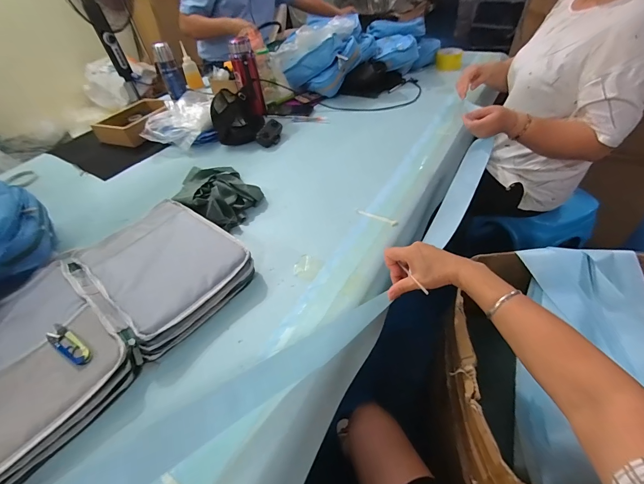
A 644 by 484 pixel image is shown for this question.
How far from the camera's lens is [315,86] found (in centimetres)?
107.3

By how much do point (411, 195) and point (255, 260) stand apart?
382 mm

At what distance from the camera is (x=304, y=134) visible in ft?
3.093

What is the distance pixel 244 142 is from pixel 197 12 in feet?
2.973

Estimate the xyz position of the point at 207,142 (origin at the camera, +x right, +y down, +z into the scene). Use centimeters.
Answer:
(-34.9, -30.4, 92.3)

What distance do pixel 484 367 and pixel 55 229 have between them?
105.3 cm

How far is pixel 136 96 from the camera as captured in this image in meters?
1.713

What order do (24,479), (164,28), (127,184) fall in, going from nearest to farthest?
1. (24,479)
2. (127,184)
3. (164,28)

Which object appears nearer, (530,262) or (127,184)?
(530,262)

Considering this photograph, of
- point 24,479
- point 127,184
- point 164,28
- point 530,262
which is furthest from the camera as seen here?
point 164,28

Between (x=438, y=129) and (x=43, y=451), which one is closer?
(x=43, y=451)

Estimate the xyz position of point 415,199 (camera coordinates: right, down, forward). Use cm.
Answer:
(21.6, -9.9, 69.7)

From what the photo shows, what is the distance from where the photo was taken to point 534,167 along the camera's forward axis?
864 millimetres

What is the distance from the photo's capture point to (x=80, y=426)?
15.85 inches

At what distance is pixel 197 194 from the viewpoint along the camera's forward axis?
69.1 centimetres

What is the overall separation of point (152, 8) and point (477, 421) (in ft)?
7.433

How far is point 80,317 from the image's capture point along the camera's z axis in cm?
49.4

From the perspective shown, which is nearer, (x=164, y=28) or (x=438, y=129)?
(x=438, y=129)

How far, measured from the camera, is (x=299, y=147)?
910 mm

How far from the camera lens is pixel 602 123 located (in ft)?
2.186

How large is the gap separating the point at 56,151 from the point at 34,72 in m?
1.250

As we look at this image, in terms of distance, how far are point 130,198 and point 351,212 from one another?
2.087ft

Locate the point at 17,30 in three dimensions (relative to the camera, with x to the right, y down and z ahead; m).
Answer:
(-1.621, -1.126, 1.611)
